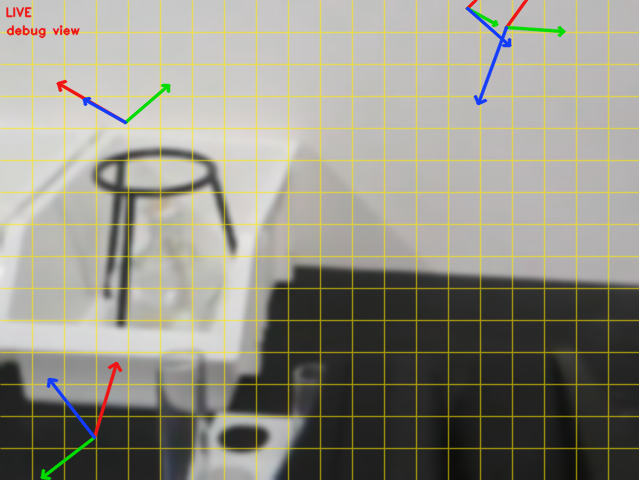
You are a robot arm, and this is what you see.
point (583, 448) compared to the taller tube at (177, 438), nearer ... point (583, 448)
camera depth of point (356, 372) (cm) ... 11
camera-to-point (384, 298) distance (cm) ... 81
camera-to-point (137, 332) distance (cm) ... 63
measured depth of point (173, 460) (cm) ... 39
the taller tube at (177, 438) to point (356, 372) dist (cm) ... 29
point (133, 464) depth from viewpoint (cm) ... 62
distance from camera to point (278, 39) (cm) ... 78
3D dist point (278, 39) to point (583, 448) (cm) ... 71
